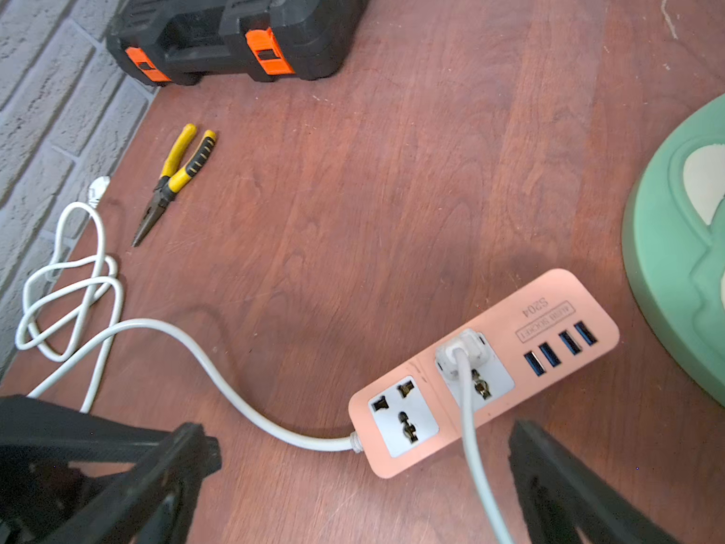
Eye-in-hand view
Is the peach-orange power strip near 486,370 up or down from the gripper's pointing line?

down

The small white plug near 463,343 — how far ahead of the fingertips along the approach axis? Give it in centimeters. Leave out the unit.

7.9

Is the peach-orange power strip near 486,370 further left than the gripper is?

Nope.

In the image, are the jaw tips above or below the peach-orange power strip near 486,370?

Below.

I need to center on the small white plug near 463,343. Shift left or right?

right

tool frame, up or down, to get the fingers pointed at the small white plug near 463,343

down

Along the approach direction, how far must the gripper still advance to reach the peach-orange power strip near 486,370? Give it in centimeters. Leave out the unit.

7.6

